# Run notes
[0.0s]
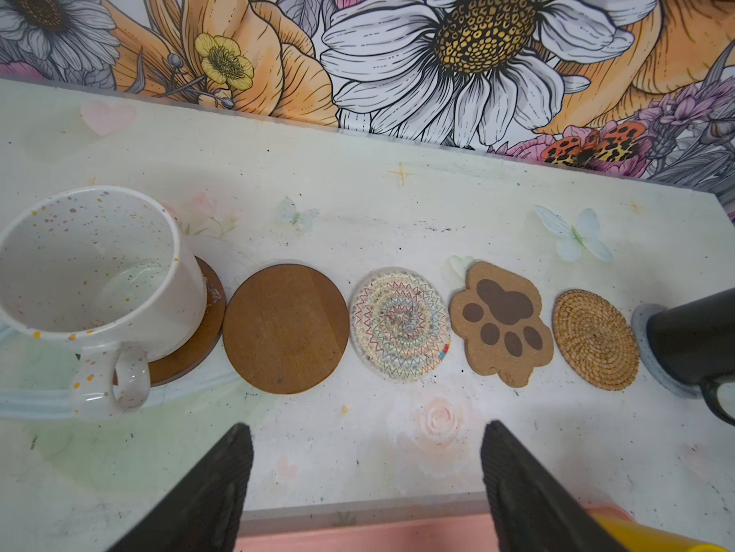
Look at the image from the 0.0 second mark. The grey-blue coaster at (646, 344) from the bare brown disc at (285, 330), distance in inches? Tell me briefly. Best guess: 16.0 inches.
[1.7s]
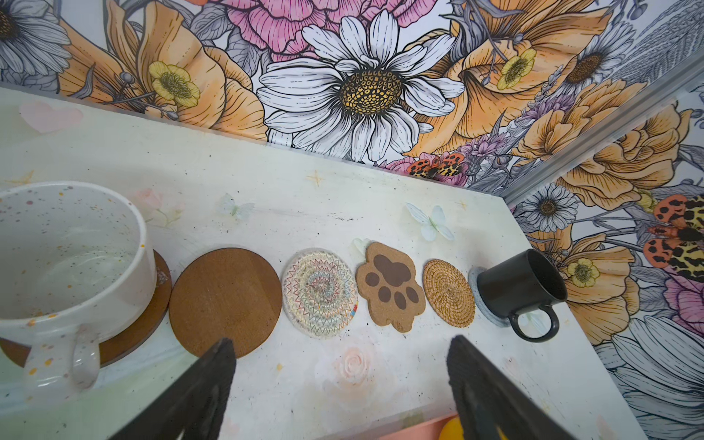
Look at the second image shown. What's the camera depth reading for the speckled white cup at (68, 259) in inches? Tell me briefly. Estimated at 8.5 inches.
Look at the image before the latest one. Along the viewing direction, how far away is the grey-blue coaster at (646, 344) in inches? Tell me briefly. 14.2 inches.
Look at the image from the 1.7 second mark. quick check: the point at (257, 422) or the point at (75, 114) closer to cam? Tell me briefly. It looks like the point at (257, 422) is nearer.
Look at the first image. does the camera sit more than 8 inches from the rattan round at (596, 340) Yes.
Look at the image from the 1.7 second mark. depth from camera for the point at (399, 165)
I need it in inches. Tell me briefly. Its depth is about 22.3 inches.
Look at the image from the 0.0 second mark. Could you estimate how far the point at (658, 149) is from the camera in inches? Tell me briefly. Depth: 19.0 inches.
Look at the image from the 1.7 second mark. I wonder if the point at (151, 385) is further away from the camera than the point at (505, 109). No.
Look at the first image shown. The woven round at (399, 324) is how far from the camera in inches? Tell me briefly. 12.0 inches from the camera.
